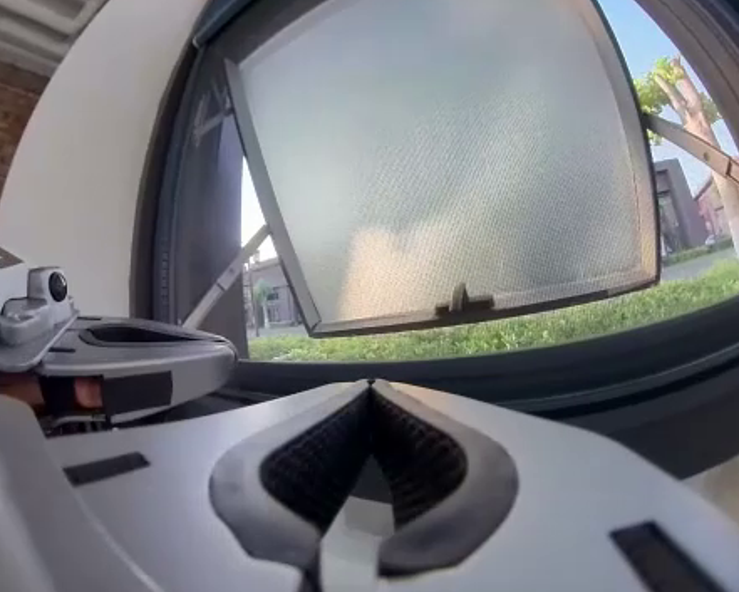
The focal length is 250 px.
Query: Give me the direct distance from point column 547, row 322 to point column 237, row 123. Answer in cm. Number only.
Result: 127.2
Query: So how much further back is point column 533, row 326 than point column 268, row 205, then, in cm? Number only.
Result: 40.3
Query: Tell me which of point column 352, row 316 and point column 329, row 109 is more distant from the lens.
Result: point column 352, row 316
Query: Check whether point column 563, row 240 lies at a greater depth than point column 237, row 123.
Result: no
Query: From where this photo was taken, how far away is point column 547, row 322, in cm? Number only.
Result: 93.9
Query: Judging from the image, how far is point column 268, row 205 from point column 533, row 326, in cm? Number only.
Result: 107.5
